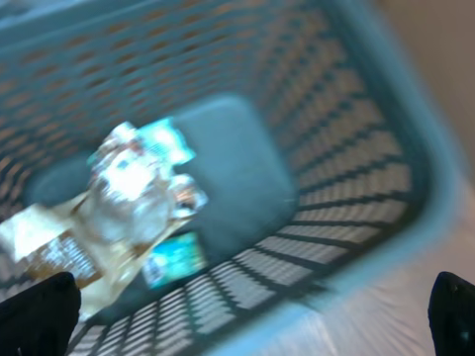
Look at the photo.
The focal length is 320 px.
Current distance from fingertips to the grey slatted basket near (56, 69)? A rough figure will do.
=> 28 centimetres
